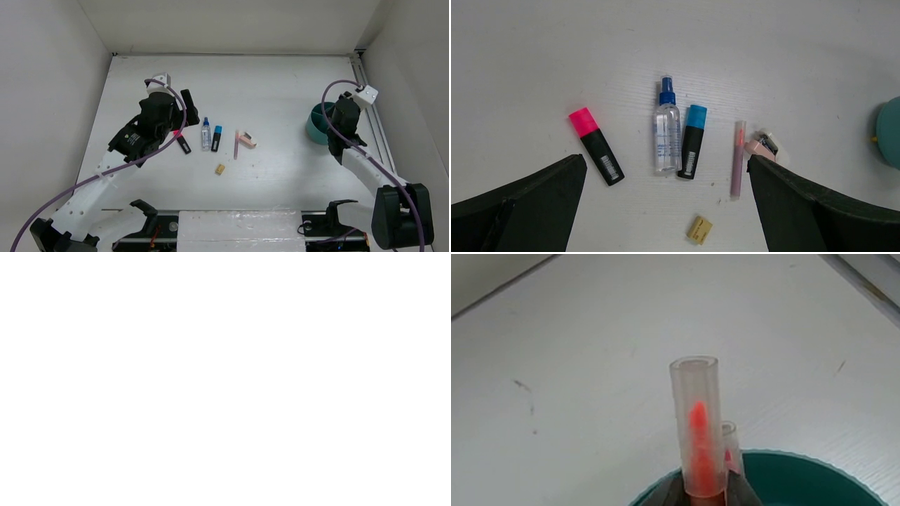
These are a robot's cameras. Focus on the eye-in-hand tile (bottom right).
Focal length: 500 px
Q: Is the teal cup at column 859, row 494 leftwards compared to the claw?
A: no
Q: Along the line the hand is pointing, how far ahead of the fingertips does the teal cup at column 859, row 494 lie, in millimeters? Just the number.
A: 31
